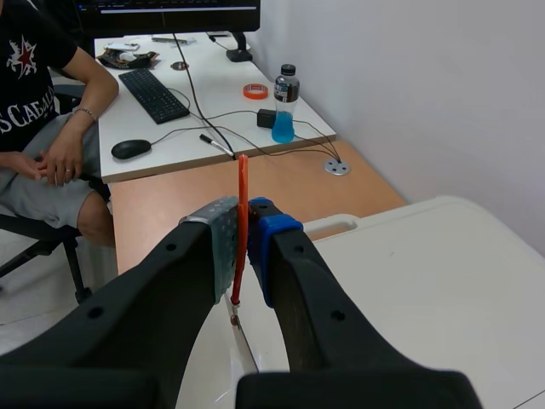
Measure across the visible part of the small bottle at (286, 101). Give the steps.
Actual size ≈ 22.0 cm
Edge pixels: (284, 143), (288, 65)
Apparent size = √((288 - 284)² + (143 - 65)²) = 78 px
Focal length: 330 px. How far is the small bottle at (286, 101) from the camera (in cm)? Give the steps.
Depth = focal length · actual size / apparent size = 330 · 22.0 / 78 = 93.1 cm
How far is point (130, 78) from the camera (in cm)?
120.8
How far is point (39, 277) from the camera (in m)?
1.500
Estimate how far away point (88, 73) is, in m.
1.056
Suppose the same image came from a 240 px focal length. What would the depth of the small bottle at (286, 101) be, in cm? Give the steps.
Depth = focal length · actual size / apparent size = 240 · 22.0 / 78 = 67.7 cm
